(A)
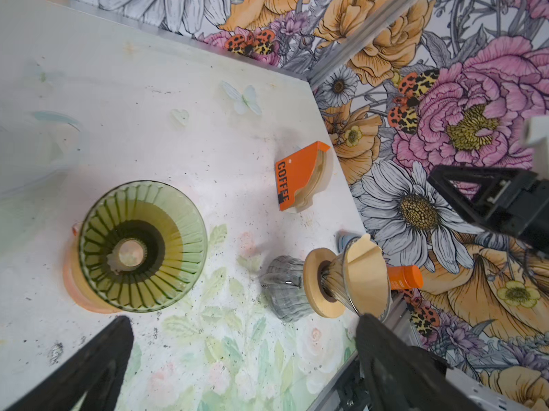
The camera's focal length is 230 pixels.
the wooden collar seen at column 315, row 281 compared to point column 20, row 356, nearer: point column 20, row 356
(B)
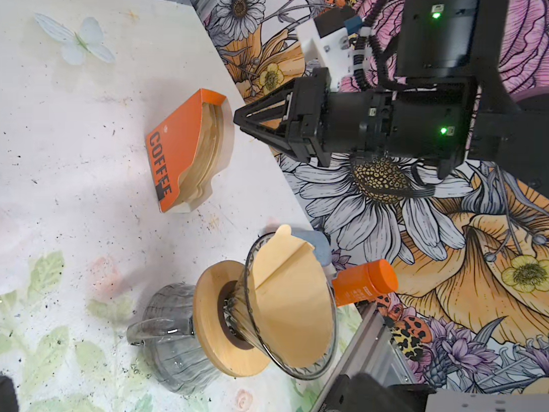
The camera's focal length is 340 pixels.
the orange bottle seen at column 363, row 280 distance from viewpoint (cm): 61.6
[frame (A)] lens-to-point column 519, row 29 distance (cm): 54.8
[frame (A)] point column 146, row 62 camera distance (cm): 39.4
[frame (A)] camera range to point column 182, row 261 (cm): 20.8
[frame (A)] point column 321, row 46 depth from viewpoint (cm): 72.5
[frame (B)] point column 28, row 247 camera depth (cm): 28.6
